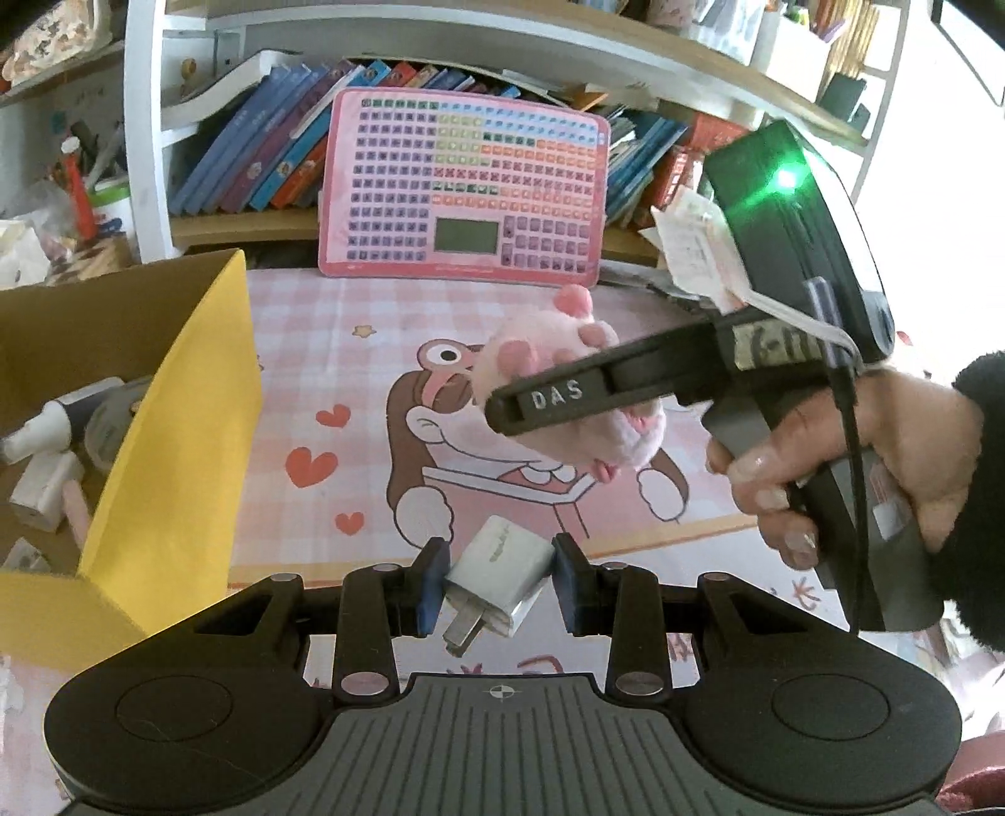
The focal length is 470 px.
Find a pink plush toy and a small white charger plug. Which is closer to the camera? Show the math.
Pink plush toy: at (535, 341), depth ~ 23.2 cm
Small white charger plug: at (497, 579), depth ~ 12.4 cm
Compare the depths: 12.4 < 23.2
Closer: small white charger plug
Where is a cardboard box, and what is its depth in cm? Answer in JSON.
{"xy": [155, 559], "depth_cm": 13.0}
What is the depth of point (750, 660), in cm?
6.1
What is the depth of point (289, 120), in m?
0.416
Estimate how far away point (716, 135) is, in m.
0.529
